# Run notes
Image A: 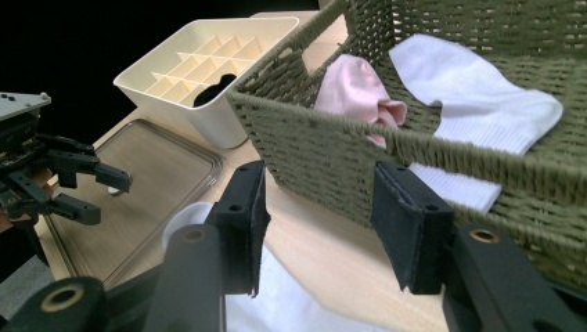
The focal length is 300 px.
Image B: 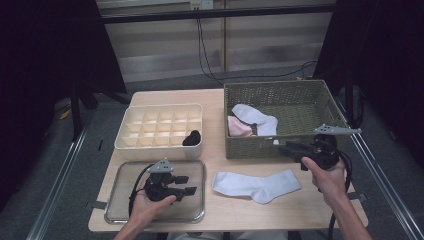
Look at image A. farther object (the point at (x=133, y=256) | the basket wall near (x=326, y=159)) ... The point at (x=133, y=256)
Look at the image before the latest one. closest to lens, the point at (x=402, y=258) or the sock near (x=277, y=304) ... The point at (x=402, y=258)
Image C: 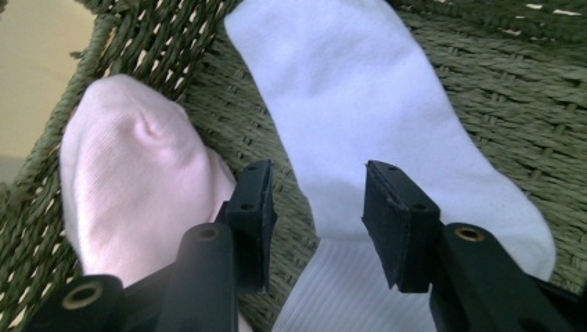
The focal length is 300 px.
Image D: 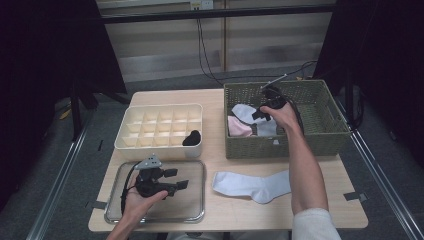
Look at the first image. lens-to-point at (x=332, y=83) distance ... 29.5 cm
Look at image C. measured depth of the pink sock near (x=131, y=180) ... 12.4 cm
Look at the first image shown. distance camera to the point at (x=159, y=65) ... 54.8 cm
